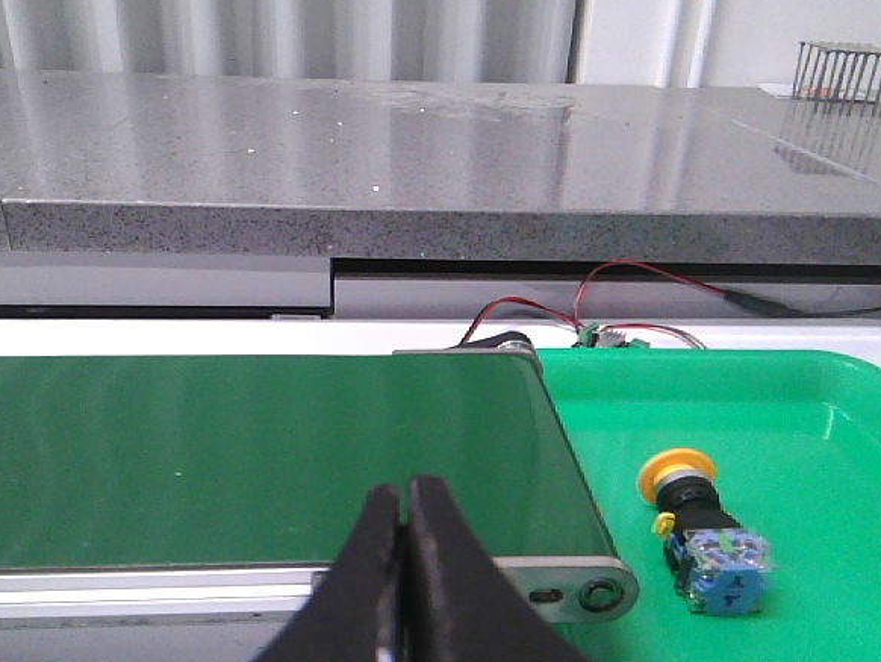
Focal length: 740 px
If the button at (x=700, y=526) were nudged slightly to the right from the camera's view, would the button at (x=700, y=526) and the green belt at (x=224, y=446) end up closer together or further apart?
further apart
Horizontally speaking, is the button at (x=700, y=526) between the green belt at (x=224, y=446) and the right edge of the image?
yes
